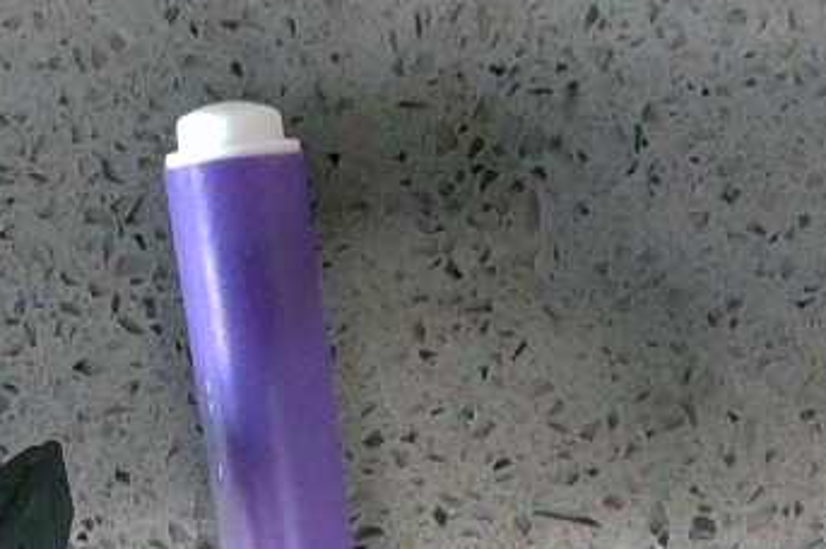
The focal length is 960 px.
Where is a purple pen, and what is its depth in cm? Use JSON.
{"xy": [242, 210], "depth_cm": 10.1}
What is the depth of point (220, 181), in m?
0.100
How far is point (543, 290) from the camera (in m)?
0.116
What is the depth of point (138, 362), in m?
0.115
